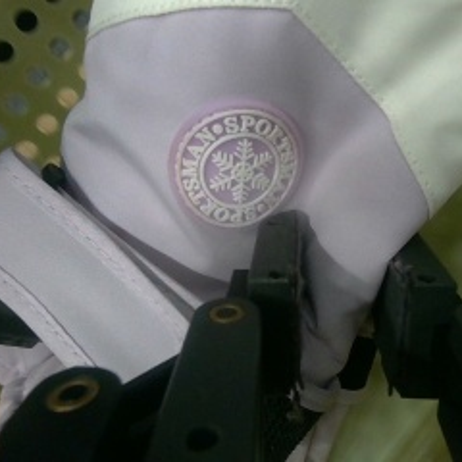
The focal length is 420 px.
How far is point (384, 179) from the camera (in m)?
0.085
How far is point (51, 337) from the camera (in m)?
0.084
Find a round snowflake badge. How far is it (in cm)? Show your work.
Position in the image: (237, 151)
Opposite edges: (172, 166), (299, 166)
Size in the image = 299 − 172 = 127 px
Physical size ≈ 2.7 cm
Depth = focal length × physical size ÷ size in the image = 420 × 2.7 ÷ 127 = 8.9 cm
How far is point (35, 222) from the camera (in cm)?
8.8
